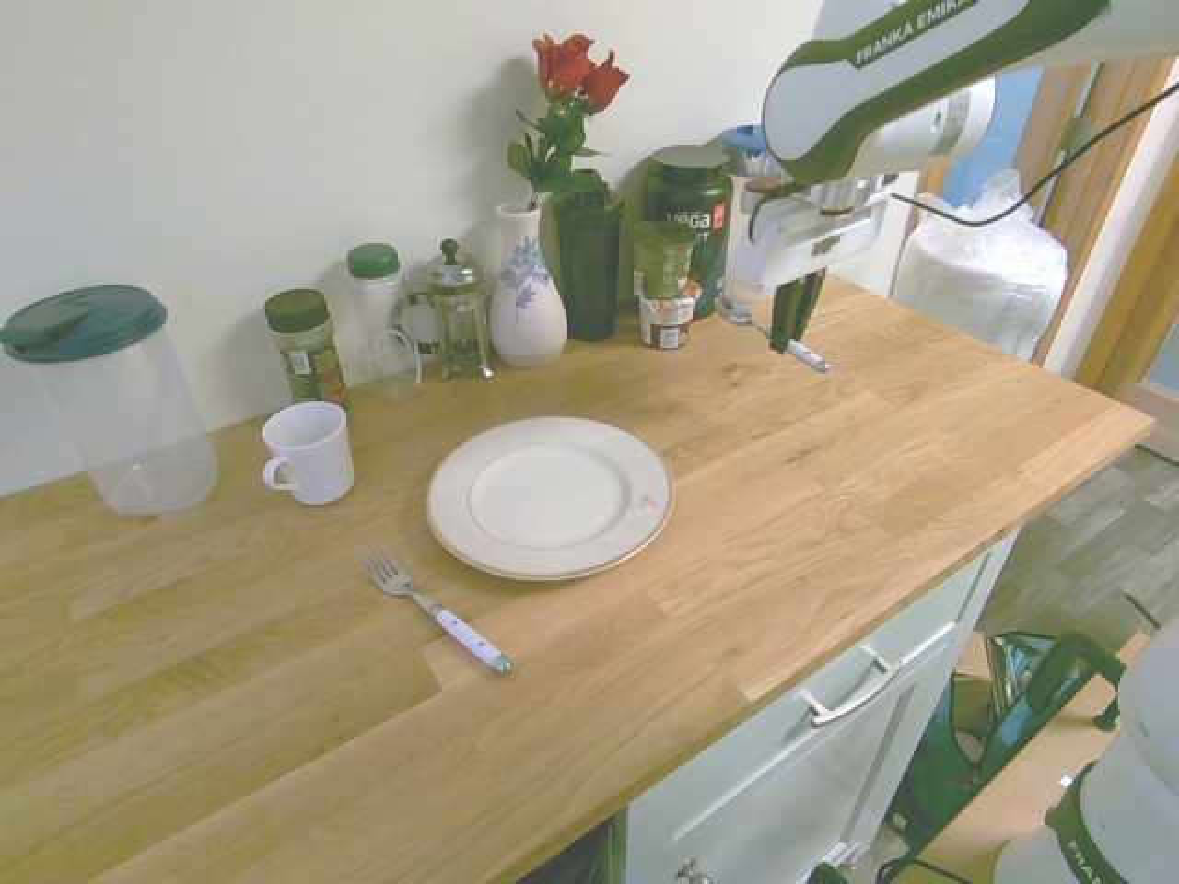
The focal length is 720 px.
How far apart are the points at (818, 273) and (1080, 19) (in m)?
0.388
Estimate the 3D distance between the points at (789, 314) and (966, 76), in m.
0.356
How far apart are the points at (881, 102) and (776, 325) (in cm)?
33.9
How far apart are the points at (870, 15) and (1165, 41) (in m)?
0.253
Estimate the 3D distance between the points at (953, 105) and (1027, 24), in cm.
15.5
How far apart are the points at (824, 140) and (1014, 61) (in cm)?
13.2
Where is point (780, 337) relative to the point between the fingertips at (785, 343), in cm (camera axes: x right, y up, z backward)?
-1.0, 0.4, 1.3
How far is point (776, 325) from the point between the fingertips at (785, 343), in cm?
3.0
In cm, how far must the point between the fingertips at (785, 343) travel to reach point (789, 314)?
5.2
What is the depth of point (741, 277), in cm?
70.3
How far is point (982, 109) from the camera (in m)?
0.554
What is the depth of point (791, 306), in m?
0.770
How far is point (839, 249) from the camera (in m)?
0.753
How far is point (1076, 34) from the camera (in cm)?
38.9
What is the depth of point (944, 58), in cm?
43.7
